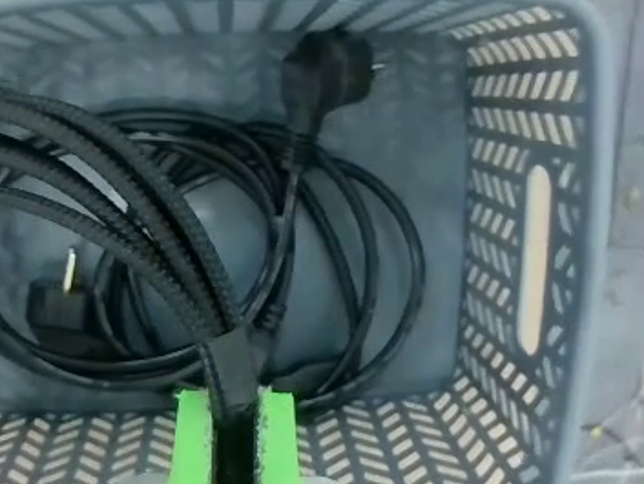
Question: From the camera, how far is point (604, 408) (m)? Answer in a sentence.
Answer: Point (604, 408) is at a depth of 1.435 meters.

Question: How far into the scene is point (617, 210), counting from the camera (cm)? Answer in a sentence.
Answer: The distance from the camera to point (617, 210) is 132.5 centimeters.

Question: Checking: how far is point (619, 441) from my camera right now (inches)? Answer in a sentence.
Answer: Along the camera's viewing axis, point (619, 441) is 57.4 inches out.

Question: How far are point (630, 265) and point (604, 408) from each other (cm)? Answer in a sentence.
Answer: From point (630, 265) to point (604, 408) it is 34.5 centimeters.

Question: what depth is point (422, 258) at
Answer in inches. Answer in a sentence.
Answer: Along the camera's viewing axis, point (422, 258) is 13.0 inches out.

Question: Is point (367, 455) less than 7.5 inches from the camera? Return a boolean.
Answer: False

